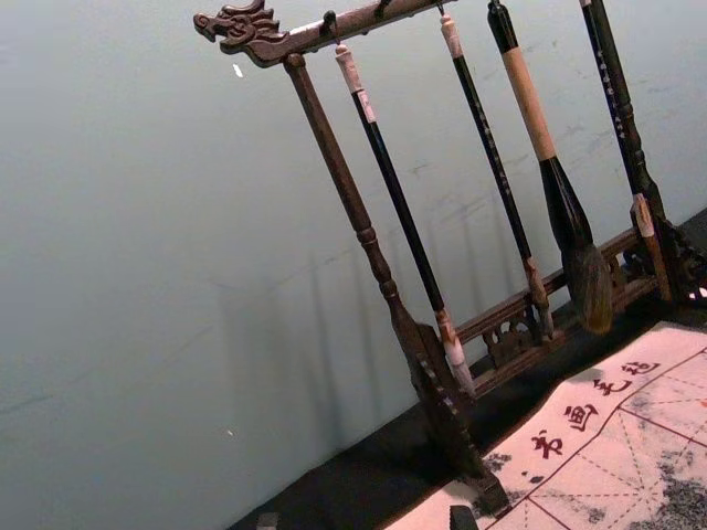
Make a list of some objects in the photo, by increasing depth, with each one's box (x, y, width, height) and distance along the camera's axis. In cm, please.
1. calligraphy practice sheet: [387, 324, 320, 206], 28.9 cm
2. calligraphy brush: [325, 11, 150, 385], 30.2 cm
3. calligraphy brush: [488, 0, 125, 335], 31.5 cm
4. wooden brush stand: [194, 0, 513, 517], 32.6 cm
5. calligraphy brush: [439, 4, 114, 333], 32.6 cm
6. calligraphy brush: [580, 0, 92, 300], 34.3 cm

